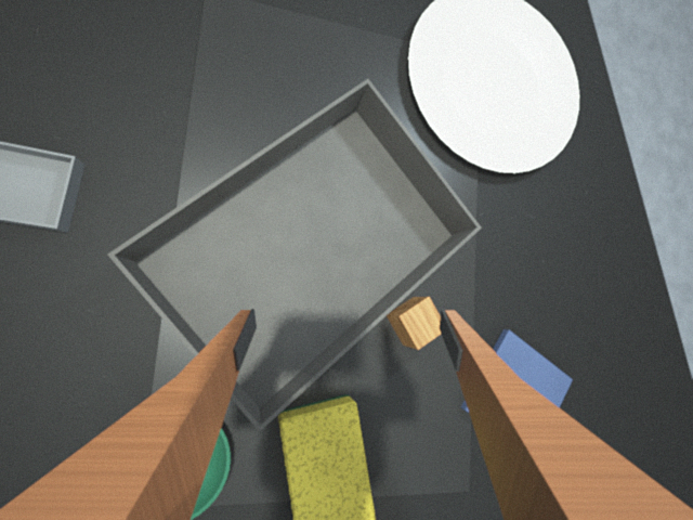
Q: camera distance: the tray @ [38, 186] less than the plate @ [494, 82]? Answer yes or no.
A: Yes.
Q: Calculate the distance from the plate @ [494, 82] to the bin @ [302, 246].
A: About 324 mm.
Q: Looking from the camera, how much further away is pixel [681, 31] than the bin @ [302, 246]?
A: About 1078 mm.
